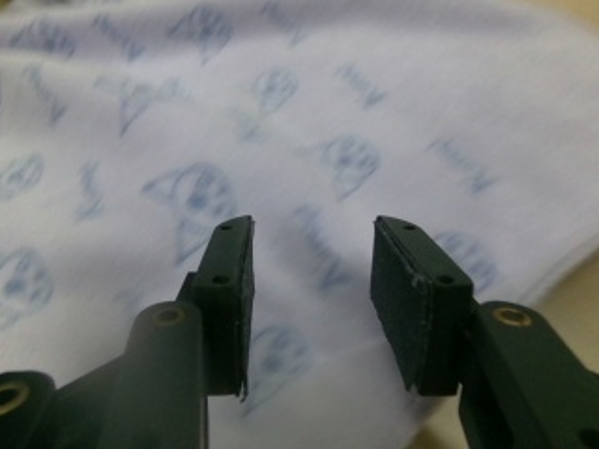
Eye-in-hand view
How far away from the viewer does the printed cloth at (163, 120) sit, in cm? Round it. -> 17 cm
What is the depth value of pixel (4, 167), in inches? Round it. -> 6 in
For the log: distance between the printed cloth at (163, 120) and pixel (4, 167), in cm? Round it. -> 7 cm
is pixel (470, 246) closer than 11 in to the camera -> Yes
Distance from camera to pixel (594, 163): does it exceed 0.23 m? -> No
